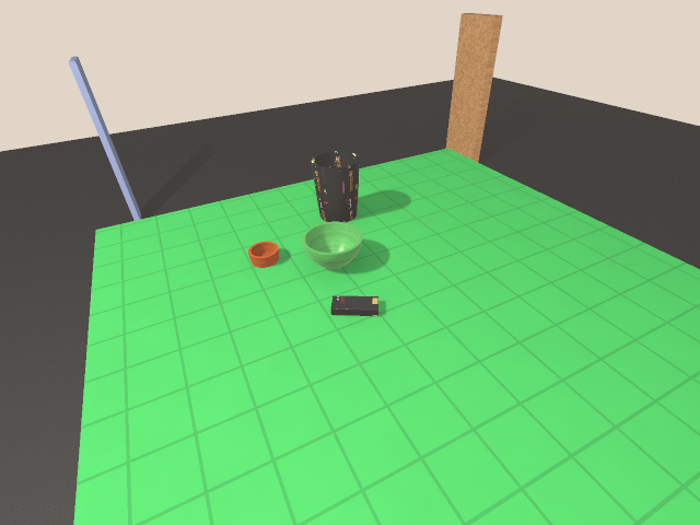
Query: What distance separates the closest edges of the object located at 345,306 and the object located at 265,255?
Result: 11.9 cm
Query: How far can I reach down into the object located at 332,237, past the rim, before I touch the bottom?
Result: 3.9 cm
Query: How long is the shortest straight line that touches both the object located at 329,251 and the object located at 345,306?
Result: 4.9 cm
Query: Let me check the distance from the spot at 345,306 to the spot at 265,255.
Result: 17.2 cm
